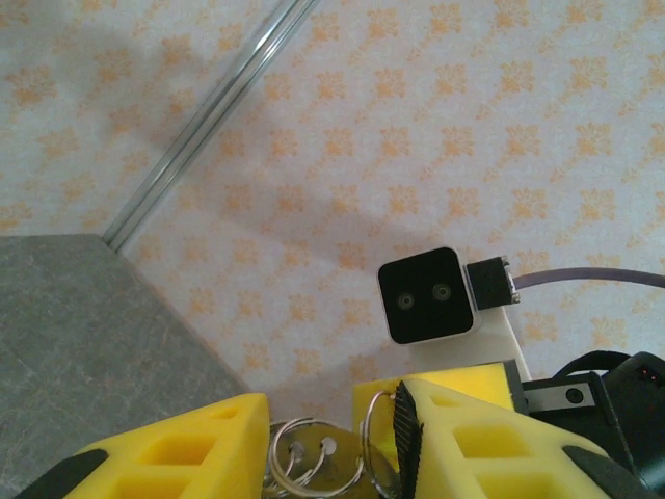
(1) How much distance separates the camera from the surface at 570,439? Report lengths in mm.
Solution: about 66 mm
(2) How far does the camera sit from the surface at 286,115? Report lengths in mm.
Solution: about 688 mm
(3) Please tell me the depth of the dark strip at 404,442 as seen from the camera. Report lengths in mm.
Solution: about 85 mm
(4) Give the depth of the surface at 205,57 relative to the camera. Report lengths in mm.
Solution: about 612 mm
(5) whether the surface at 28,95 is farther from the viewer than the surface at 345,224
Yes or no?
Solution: no
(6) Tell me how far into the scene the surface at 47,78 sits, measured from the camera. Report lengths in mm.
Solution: about 451 mm
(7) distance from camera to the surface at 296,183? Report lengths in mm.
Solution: about 691 mm
